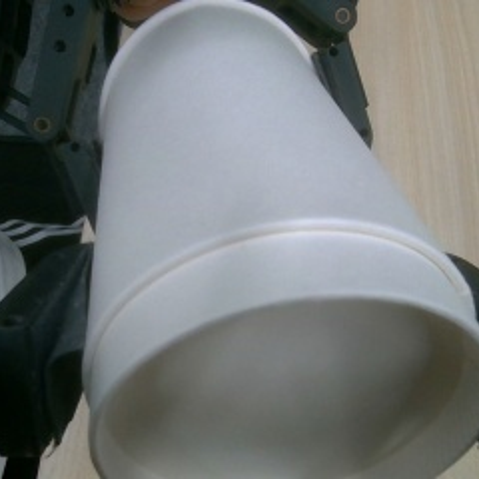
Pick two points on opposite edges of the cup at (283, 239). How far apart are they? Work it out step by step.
Real size ≈ 5.6 cm
Edges: (96, 239), (432, 239)
Size in pixels = 432 − 96 = 336 px
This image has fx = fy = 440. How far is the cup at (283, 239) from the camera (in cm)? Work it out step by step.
Depth = focal length × real size ÷ size in pixels = 440 × 5.6 ÷ 336 = 7.3 cm
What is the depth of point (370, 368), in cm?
8.0
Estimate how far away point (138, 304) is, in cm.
6.2
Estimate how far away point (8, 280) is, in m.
0.31
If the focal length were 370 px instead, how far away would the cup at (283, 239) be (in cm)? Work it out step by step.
Depth = focal length × real size ÷ size in pixels = 370 × 5.6 ÷ 336 = 6.2 cm
